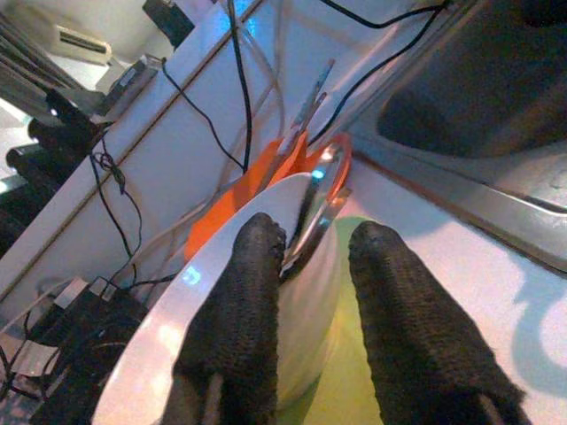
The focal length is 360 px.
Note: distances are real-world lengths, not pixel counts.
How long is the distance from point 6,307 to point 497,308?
0.766 meters

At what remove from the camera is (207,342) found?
0.199ft

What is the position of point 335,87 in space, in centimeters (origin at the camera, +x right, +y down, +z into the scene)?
(7.5, -19.6, 53.0)

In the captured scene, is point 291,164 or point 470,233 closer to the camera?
point 470,233

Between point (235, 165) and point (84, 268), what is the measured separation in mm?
320

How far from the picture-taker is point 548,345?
4.43 inches

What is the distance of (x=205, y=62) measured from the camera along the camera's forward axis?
0.494m

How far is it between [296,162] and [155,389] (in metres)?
0.203

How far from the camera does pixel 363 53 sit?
517 millimetres

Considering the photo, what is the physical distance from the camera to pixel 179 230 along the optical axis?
1.919 ft

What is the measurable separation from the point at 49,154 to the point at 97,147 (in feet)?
0.450

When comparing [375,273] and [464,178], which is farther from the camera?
[464,178]

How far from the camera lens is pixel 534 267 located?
0.443 ft

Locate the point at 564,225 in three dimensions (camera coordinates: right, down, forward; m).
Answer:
(0.107, 0.003, 0.134)

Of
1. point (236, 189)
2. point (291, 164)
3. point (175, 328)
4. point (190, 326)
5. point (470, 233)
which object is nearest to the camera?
point (190, 326)

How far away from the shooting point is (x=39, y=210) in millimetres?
607

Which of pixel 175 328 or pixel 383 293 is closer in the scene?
pixel 383 293

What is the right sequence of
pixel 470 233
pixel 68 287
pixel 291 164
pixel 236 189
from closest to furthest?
pixel 470 233 → pixel 291 164 → pixel 236 189 → pixel 68 287

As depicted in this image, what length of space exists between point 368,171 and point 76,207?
0.465 m

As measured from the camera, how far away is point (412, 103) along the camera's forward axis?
1.459ft

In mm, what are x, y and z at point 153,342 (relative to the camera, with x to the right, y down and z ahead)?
(-86, 82, 232)

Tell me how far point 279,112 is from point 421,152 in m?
0.310

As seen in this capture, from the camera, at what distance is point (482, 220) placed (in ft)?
0.545
